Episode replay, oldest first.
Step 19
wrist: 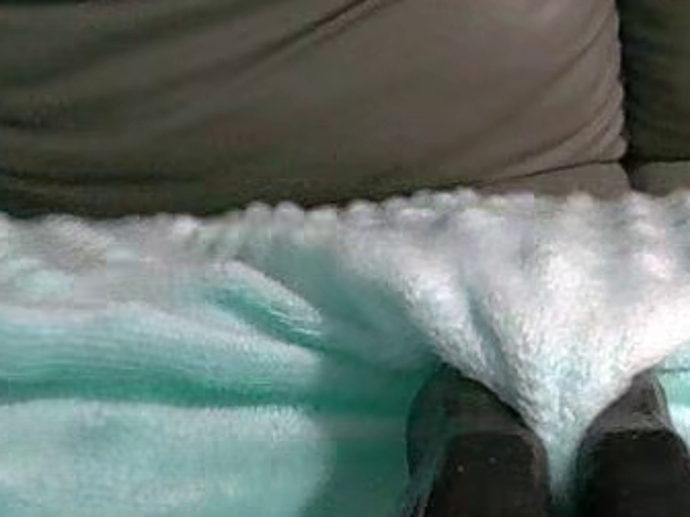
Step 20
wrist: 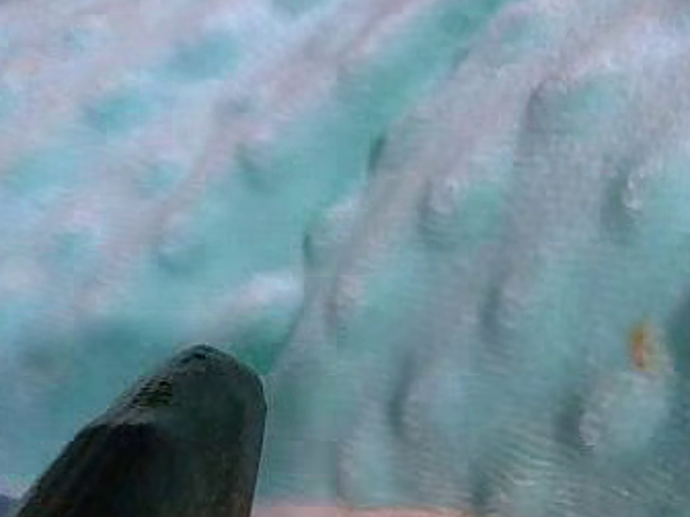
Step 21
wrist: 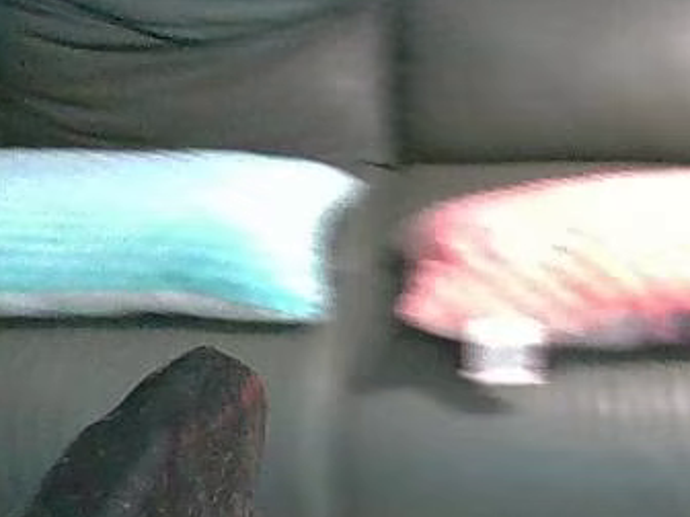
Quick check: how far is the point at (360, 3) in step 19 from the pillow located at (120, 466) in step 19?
0.42 meters.
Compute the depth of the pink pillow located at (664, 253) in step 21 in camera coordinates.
0.62 meters.
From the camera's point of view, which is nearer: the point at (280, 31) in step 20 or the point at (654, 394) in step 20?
The point at (654, 394) in step 20.
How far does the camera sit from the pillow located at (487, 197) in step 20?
0.10 meters.
